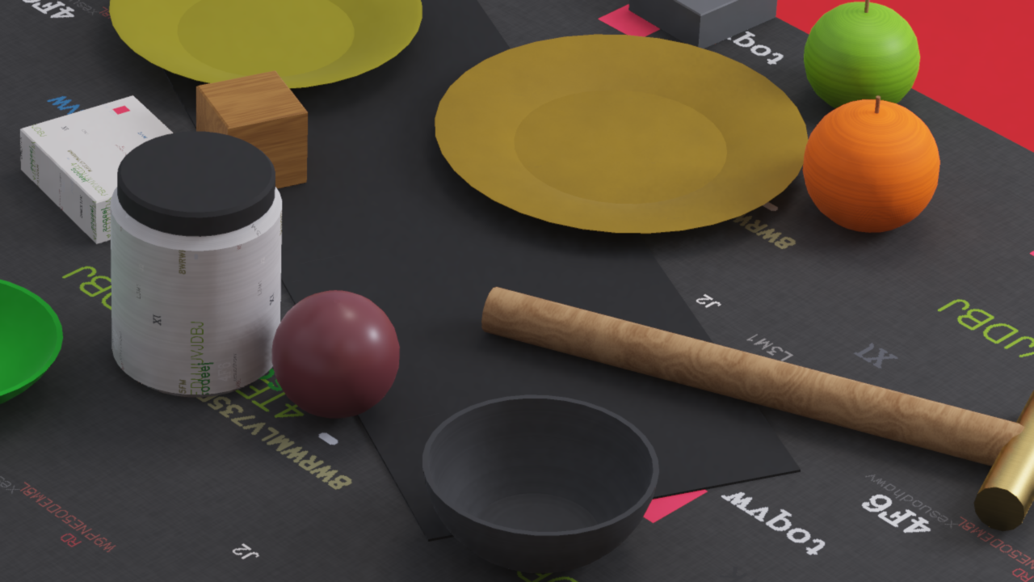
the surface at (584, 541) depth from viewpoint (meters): 2.16
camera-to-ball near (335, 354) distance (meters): 2.26
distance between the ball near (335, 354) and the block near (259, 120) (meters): 0.24
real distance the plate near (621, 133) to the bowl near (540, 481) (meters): 0.35
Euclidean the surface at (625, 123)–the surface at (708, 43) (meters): 0.11
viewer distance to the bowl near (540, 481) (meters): 2.25
